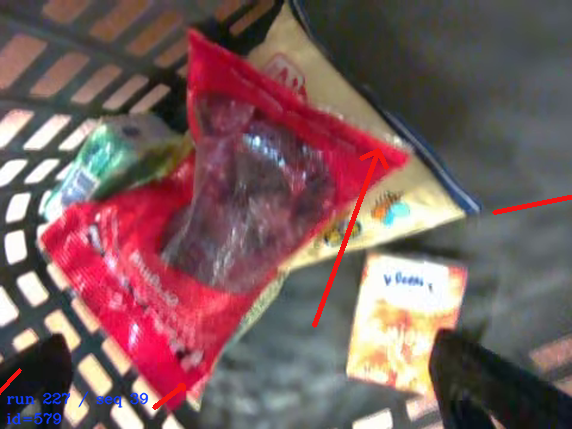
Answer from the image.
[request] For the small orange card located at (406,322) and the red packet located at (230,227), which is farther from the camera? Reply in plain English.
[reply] In this photo, of the small orange card located at (406,322) and the red packet located at (230,227), the more distant one is the small orange card.
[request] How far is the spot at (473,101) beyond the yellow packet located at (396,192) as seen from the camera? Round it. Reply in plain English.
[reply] From the viewpoint, the spot at (473,101) is farther than the yellow packet located at (396,192) by approximately 3cm.
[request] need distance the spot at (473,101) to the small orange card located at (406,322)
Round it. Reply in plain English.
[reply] The spot at (473,101) and the small orange card located at (406,322) are 12cm apart.
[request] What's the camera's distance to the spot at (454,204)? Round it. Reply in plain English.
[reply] The distance between the lens and the spot at (454,204) is 19cm.
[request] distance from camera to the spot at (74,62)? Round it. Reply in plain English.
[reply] Relative to the camera, the spot at (74,62) sits at a depth of 14cm.
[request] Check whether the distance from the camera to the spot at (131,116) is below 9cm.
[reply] No.
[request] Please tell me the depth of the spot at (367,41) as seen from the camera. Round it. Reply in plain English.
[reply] The estimated depth of the spot at (367,41) from the camera is 21cm.
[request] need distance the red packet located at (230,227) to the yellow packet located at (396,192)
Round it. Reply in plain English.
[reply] In the real scene, the red packet located at (230,227) and the yellow packet located at (396,192) are separated by 8cm, point to point.
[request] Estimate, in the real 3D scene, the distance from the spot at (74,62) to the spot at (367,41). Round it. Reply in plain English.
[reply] As the crow flies, the spot at (74,62) to the spot at (367,41) is 15cm.
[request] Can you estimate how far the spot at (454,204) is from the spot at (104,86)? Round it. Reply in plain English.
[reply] Straight-line distance, the spot at (104,86) to the spot at (454,204): 17cm.
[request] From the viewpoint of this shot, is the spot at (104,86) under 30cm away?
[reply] Yes.
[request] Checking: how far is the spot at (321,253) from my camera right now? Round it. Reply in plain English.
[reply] The z-distance from the camera to the spot at (321,253) is 20cm.
